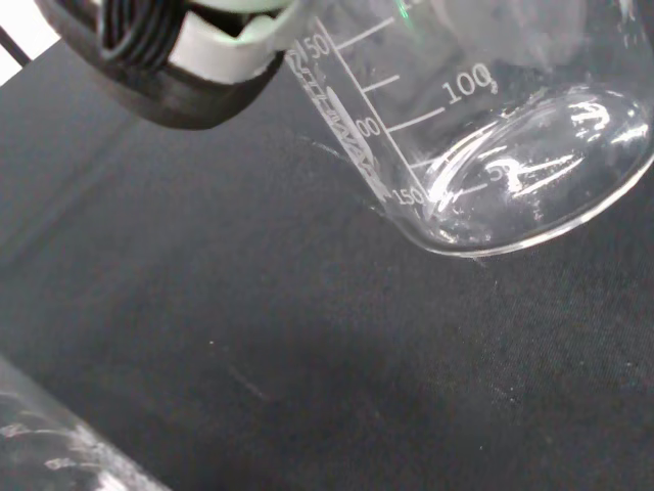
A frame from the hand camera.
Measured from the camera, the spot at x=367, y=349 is 203mm away.
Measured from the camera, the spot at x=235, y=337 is 230mm away.
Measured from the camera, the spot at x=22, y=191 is 386mm away.
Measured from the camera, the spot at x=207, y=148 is 337mm away.
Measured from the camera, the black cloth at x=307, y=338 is 217mm away.
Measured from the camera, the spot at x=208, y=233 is 282mm away.
